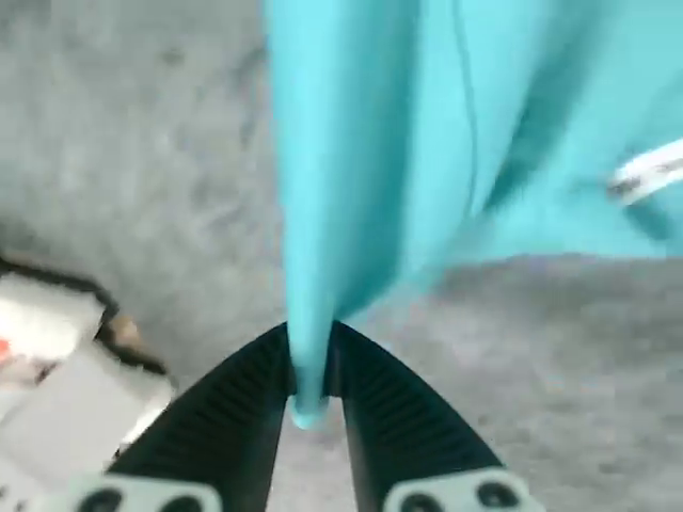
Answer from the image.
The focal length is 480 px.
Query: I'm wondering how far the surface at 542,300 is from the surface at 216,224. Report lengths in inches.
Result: 4.4
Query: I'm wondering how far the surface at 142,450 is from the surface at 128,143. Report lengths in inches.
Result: 4.3
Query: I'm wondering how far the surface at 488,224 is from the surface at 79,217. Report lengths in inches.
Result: 6.1
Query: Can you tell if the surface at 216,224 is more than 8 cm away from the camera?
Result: yes
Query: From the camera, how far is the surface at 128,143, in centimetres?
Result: 15.8
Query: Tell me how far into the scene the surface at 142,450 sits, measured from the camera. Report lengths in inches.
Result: 3.2
